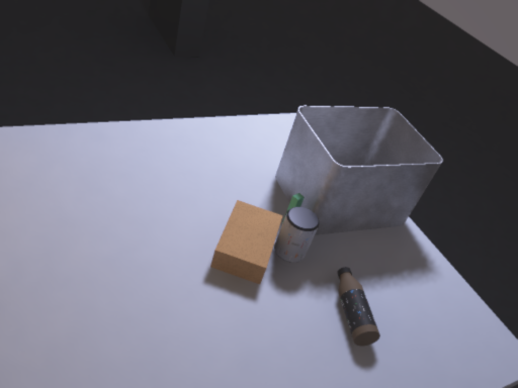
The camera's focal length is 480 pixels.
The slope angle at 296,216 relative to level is 0 degrees.
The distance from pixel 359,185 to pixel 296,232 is 19.6 cm.
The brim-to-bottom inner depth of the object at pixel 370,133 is 21.2 cm.
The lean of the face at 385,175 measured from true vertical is 0 degrees.
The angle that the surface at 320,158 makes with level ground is 90 degrees.
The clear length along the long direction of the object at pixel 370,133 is 30.7 cm.
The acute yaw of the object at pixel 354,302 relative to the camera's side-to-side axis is 82 degrees.
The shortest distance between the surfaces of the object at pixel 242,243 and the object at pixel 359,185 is 7.5 cm.
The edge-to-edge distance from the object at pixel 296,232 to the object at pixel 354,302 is 8.0 cm.
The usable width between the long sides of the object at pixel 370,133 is 23.5 cm.
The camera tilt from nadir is 51 degrees.
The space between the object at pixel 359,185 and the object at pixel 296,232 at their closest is 5.2 cm.
